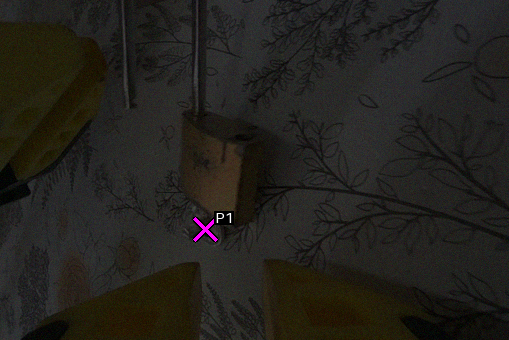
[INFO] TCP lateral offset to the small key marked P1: 0.9 centimetres left
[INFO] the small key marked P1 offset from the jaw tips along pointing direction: 3.0 centimetres
